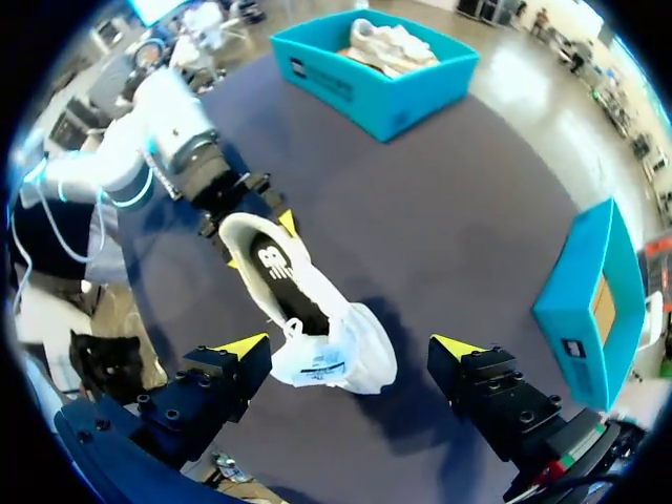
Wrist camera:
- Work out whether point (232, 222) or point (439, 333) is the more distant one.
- Point (439, 333) is further.
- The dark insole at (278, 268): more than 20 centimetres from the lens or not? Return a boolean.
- True
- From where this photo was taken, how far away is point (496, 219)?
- It's roughly 32.8 centimetres from the lens.
